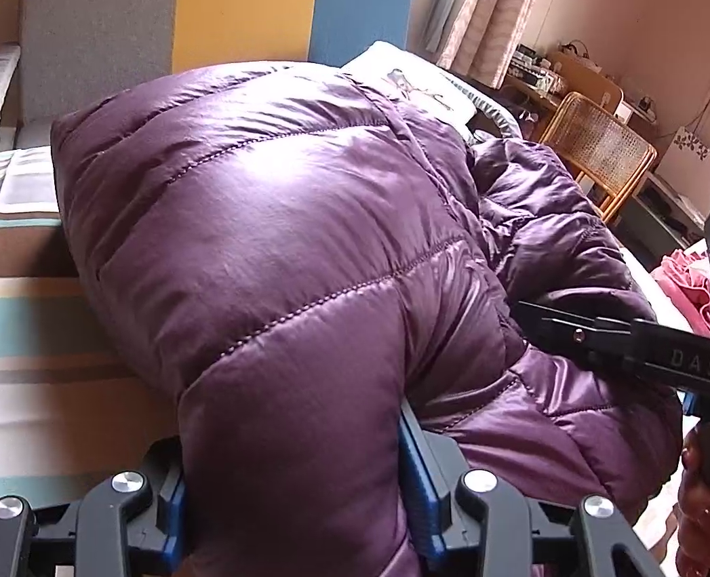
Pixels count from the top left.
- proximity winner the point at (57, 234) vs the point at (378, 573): point at (378, 573)
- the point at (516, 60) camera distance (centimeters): 172.7
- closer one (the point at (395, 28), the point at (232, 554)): point at (232, 554)
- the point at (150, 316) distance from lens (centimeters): 10.4
